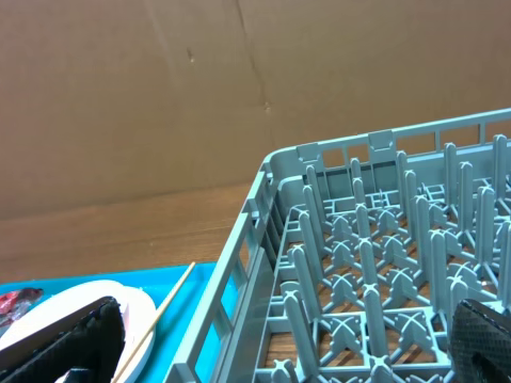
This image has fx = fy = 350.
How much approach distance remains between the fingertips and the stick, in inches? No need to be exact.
9

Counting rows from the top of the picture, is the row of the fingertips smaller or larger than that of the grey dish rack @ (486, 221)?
larger

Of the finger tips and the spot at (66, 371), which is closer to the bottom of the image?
the spot at (66, 371)

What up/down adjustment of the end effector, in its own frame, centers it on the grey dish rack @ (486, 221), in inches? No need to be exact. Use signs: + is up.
-3

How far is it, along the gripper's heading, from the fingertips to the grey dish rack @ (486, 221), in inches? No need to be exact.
8

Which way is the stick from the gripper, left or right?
left

